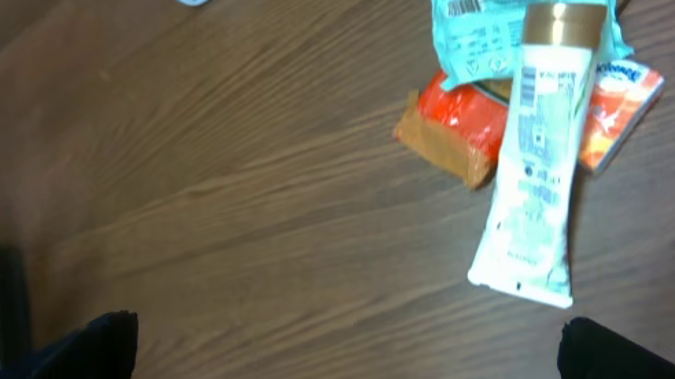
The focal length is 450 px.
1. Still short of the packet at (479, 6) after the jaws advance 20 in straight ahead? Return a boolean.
false
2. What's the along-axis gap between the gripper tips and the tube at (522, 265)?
7.8 in
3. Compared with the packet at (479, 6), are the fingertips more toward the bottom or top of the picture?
bottom
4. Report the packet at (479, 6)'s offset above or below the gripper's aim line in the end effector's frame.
1.9 in up
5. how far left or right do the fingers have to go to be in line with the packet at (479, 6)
3.6 in right
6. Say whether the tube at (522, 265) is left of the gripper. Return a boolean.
false
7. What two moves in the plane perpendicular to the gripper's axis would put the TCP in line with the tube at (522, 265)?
5.0 in right, 4.9 in down
